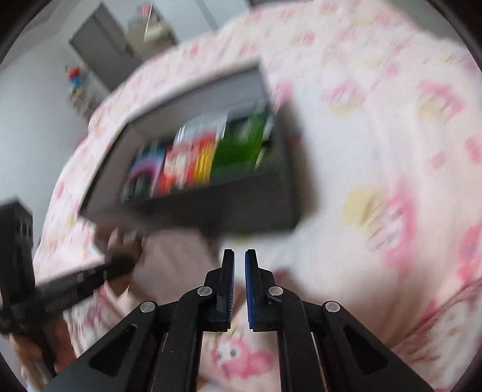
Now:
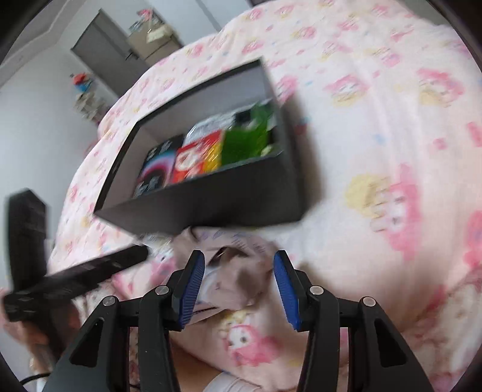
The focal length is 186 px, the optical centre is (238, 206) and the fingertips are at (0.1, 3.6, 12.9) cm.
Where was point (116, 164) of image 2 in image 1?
[104, 163]
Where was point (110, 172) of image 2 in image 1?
[97, 170]
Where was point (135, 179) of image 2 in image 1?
[122, 179]
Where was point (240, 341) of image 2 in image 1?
[229, 354]
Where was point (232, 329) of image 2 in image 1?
[221, 342]
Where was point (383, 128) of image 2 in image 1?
[380, 142]
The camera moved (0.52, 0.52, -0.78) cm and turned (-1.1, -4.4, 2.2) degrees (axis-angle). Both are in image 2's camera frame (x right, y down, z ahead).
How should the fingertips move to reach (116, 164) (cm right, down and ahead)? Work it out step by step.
Match in image 1: (104, 163)
Lens distortion: too large to triangulate
Depth by eye ≈ 24.1 cm
Right of the camera ≈ -19.1 cm
Down from the camera ≈ -6.6 cm
Offset = (right, down, depth) − fingertips = (-19.1, -6.6, 24.1) − (0.1, 3.6, 12.9) = (-19.2, -10.2, 11.2) cm
Would the fingertips close on that exact spot? no
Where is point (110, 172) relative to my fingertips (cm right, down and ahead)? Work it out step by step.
Match in image 1: (97, 170)
Lens distortion: too large to triangulate
Depth by eye ≈ 23.0 cm
Right of the camera ≈ -19.5 cm
Down from the camera ≈ -5.2 cm
Offset = (right, down, depth) − fingertips = (-19.5, -5.2, 23.0) − (0.1, 3.6, 12.9) = (-19.6, -8.8, 10.1) cm
Would the fingertips close on that exact spot? no
